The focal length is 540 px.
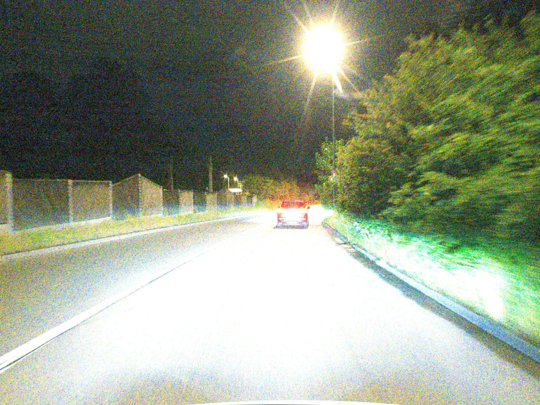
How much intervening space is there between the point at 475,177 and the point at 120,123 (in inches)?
2901

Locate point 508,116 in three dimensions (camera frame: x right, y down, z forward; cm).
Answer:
(367, -127, 837)

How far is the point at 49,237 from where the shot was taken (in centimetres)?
1696

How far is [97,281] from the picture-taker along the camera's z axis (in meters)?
10.3

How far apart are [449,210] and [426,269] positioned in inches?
62.6

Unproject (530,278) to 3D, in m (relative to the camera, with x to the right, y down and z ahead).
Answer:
(3.19, 0.89, 6.68)

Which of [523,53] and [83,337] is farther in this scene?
[523,53]

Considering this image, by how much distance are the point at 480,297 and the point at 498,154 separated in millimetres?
3035

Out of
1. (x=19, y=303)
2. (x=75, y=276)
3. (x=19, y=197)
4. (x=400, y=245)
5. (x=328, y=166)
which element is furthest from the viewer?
(x=328, y=166)

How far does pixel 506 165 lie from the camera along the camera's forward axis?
8.36 metres

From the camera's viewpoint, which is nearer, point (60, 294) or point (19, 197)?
point (60, 294)

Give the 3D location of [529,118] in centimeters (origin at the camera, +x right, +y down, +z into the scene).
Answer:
(417, -129, 874)

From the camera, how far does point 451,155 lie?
853 cm

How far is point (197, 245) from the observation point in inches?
748

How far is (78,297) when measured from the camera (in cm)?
869

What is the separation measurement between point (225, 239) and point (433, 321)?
1528 centimetres

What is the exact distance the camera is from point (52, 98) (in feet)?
260

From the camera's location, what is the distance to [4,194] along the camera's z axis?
15.9 meters

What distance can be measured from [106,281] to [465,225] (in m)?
6.47

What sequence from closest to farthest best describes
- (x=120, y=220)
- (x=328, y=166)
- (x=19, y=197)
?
(x=19, y=197), (x=120, y=220), (x=328, y=166)

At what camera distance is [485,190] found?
7846 mm

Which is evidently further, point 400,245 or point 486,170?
point 400,245

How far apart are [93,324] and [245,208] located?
166 ft
